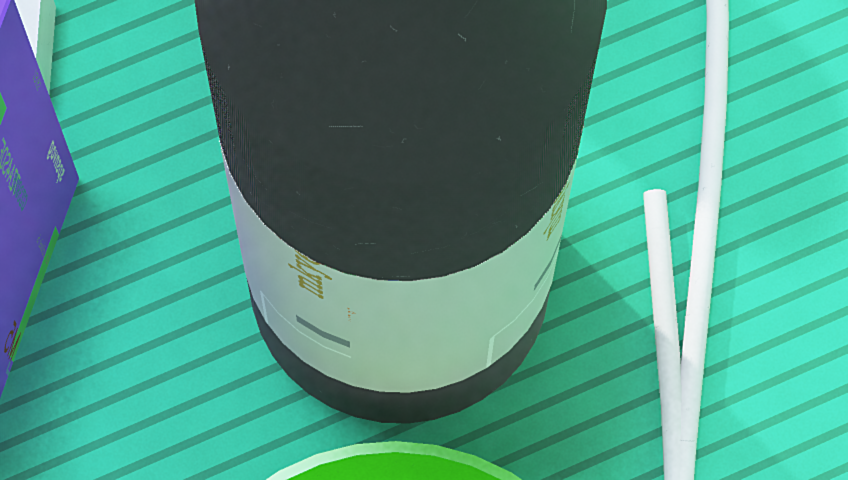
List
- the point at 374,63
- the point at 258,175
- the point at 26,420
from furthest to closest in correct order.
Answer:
the point at 26,420, the point at 258,175, the point at 374,63

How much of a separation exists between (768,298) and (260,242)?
19.4cm

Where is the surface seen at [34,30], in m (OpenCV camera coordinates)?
(-0.112, -0.060, 0.802)

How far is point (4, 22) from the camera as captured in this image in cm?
68.0

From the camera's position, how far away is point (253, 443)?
80.2 cm

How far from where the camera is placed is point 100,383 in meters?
0.806

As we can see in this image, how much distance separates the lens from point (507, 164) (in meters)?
0.589

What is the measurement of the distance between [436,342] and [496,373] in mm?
73

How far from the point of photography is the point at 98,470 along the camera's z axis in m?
0.799

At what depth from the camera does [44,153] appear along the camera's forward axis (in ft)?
2.514

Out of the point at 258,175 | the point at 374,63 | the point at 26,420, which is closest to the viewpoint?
the point at 374,63

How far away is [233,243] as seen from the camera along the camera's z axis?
81.8cm

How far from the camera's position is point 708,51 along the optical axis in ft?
2.726

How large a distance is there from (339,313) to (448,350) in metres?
0.045

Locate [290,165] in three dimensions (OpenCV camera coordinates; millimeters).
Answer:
(-28, -16, 592)

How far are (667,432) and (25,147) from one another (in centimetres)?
20.1

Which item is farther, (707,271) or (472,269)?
(707,271)

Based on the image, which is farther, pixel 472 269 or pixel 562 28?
pixel 472 269

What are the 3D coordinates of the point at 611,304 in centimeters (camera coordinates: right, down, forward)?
(5.5, 1.9, 81.4)

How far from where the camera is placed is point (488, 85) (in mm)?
567

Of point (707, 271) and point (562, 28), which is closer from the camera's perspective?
point (562, 28)

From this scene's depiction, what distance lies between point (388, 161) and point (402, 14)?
4.0cm

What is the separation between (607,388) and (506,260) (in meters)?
0.149
